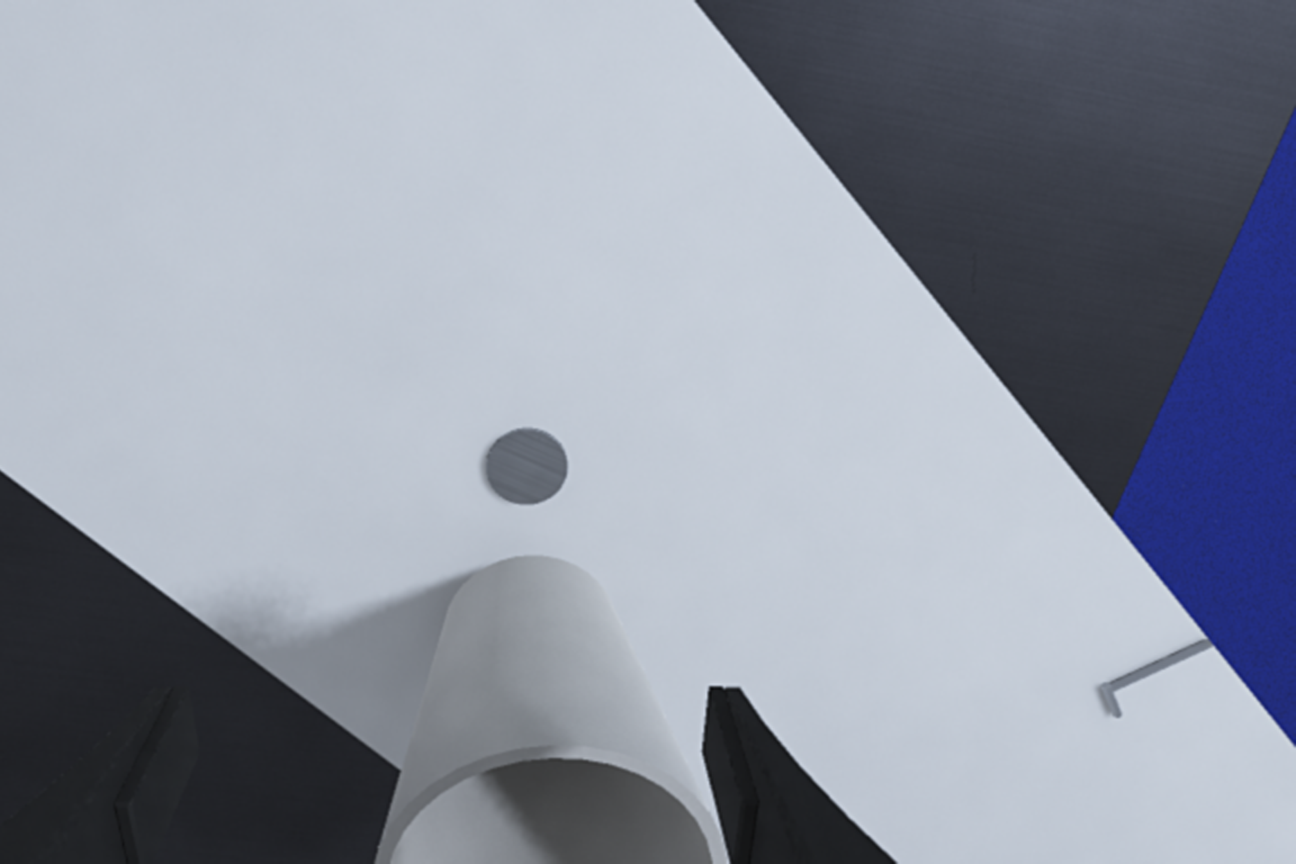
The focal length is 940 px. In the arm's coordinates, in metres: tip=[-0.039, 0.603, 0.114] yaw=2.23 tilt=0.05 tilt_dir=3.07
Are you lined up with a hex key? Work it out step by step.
Hex key: pixel (1149, 672)
Where the gripper would land: (465, 448)
Gap right in the picture: about 0.208 m
Gap up in the picture: about -0.075 m
Picture right, in the arm's axes = (cos(yaw), sin(yaw)) = (cos(2.23), sin(2.23)) = (-0.612, 0.790)
Picture up, in the arm's axes = (-sin(yaw), cos(yaw)) = (-0.790, -0.612)
Move = gap right * picture right + gap up * picture up = 0.208 * (-0.612, 0.790) + (-0.075) * (-0.790, -0.612) = (-0.068, 0.210) m
New position = tip + move = (-0.039, 0.603) + (-0.068, 0.210) = (-0.107, 0.813) m
Distance to move = sqrt((-0.068)^2 + 0.210^2) = 0.221 m
Lined up (within 0.02 m)? 0.221 >= 0.02, so no
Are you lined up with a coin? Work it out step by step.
Coin: pixel (526, 467)
Where the gripper would land: (465, 448)
Gap right in the picture: about 0.017 m
Gap up in the picture: about -0.004 m
Picture right, in the arm's axes = (cos(yaw), sin(yaw)) = (cos(2.23), sin(2.23)) = (-0.612, 0.790)
Picture up, in the arm's axes = (-sin(yaw), cos(yaw)) = (-0.790, -0.612)
Move = gap right * picture right + gap up * picture up = 0.017 * (-0.612, 0.790) + (-0.004) * (-0.790, -0.612) = (-0.007, 0.016) m
New position = tip + move = (-0.039, 0.603) + (-0.007, 0.016) = (-0.046, 0.619) m
Distance to move = sqrt((-0.007)^2 + 0.016^2) = 0.017 m
Lined up (within 0.02 m)? 0.017 < 0.02, so yes
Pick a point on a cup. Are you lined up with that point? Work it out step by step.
Cup: pixel (537, 699)
Where the gripper would land: (465, 448)
Gap right in the picture: about 0.016 m
Gap up in the picture: about -0.024 m
Picture right, in the arm's axes = (cos(yaw), sin(yaw)) = (cos(2.23), sin(2.23)) = (-0.612, 0.790)
Picture up, in the arm's axes = (-sin(yaw), cos(yaw)) = (-0.790, -0.612)
Move = gap right * picture right + gap up * picture up = 0.016 * (-0.612, 0.790) + (-0.024) * (-0.790, -0.612) = (0.009, 0.027) m
New position = tip + move = (-0.039, 0.603) + (0.009, 0.027) = (-0.030, 0.630) m
Distance to move = sqrt(0.009^2 + 0.027^2) = 0.028 m
Lined up (within 0.02 m)? 0.028 >= 0.02, so no
